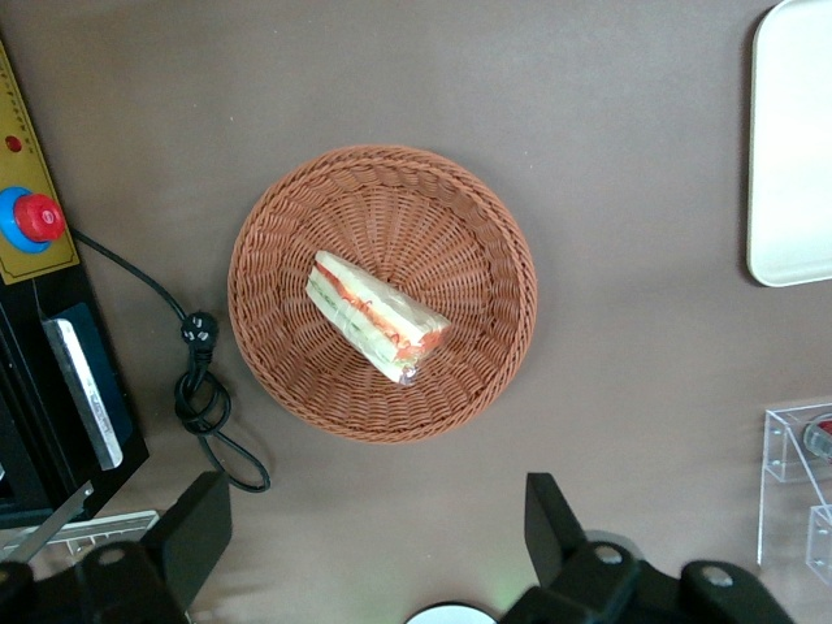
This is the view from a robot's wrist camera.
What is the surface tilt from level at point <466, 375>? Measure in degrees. 52
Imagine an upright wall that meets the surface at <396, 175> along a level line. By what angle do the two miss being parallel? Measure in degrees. 27
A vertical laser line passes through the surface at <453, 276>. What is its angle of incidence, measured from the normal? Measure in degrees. 0
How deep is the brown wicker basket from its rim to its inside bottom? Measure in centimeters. 4.4
